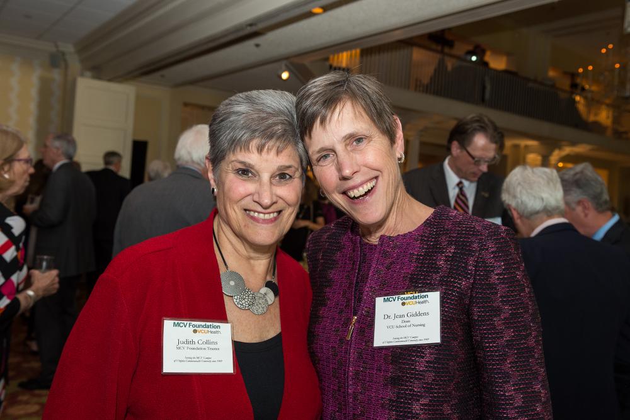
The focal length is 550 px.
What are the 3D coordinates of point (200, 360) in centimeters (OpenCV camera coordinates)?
(-27, 35, 129)

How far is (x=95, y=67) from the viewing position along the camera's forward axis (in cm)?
845

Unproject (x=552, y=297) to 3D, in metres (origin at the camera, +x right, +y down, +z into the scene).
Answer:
(0.95, 0.35, 2.18)

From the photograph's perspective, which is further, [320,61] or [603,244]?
[320,61]

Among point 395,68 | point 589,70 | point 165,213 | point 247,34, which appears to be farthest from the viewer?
point 395,68

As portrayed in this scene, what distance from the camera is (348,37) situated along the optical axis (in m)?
5.52

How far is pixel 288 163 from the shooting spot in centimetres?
143

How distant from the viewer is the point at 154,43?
696 centimetres

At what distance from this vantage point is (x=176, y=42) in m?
6.54

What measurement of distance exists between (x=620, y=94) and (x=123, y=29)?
252 inches

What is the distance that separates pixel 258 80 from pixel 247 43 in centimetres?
241

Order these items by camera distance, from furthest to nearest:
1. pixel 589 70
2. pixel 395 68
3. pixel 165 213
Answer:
pixel 395 68, pixel 589 70, pixel 165 213

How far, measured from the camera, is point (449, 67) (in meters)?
12.3

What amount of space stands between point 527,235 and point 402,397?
1.51 meters

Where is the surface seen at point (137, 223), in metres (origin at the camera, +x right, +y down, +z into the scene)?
(-0.93, 0.07, 2.88)

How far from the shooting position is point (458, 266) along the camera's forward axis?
4.04ft

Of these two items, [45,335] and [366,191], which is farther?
[45,335]

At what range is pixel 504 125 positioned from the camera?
1262 centimetres

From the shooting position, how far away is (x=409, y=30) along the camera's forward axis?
5059 millimetres

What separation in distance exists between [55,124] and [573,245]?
855cm

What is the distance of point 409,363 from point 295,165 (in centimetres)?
57

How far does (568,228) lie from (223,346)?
64.3 inches

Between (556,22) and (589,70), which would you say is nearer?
(589,70)
